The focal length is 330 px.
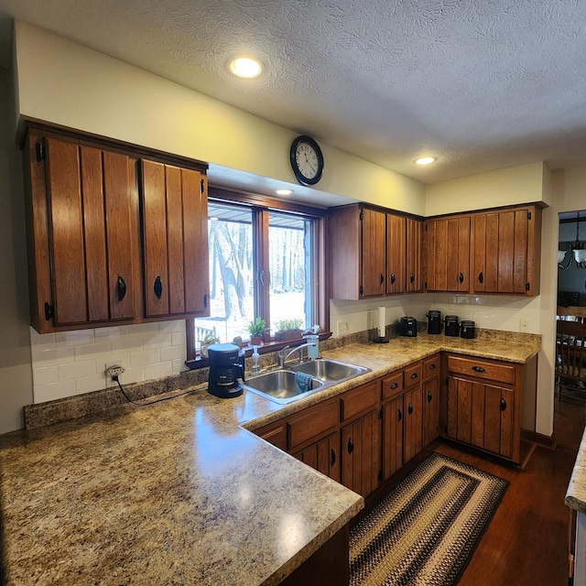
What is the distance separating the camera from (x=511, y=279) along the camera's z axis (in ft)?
9.66

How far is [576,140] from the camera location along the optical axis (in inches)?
91.6

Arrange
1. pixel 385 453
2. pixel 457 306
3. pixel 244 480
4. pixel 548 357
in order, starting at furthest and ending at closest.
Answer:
pixel 457 306, pixel 548 357, pixel 385 453, pixel 244 480

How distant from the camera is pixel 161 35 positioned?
50.4 inches

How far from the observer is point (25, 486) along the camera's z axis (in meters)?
1.08

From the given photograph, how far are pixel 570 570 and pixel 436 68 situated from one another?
2045 mm

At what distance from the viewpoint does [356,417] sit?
85.0 inches

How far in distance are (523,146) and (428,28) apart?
1.69 m

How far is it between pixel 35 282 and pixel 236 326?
129cm

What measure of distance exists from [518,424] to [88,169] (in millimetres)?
3292

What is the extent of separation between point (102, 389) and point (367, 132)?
7.05ft

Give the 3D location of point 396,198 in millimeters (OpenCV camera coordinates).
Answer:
(958, -873, 3059)

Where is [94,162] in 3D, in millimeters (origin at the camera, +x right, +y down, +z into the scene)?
(-821, -541, 1375)

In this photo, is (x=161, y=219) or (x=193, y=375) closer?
(x=161, y=219)

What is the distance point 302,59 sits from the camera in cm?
141

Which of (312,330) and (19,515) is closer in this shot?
(19,515)

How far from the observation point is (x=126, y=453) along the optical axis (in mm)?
1269

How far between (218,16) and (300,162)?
101cm

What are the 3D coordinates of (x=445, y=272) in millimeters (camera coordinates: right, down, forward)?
(1544, -209, 3361)

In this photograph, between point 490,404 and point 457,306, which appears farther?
point 457,306

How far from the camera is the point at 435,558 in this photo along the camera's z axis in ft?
6.06

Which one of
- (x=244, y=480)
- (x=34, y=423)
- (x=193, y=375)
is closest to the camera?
(x=244, y=480)

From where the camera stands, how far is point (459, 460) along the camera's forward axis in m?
2.82
